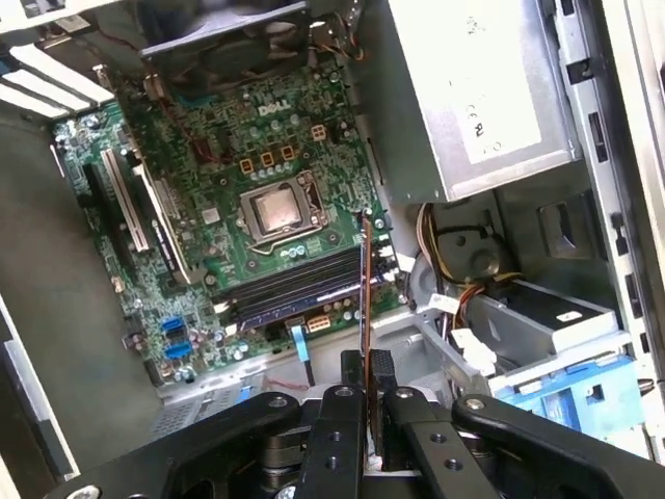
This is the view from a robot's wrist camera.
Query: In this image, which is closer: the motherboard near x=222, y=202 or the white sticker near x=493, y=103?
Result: The closer one is the white sticker.
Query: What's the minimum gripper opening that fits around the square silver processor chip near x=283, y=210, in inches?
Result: Looks like 1.9 inches.
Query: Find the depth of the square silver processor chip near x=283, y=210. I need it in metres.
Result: About 0.355 metres from the camera.
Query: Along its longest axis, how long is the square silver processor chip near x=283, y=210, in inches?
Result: Around 2.8 inches, longest side.
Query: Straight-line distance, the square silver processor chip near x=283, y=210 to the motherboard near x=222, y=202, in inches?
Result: About 2.1 inches, straight-line.
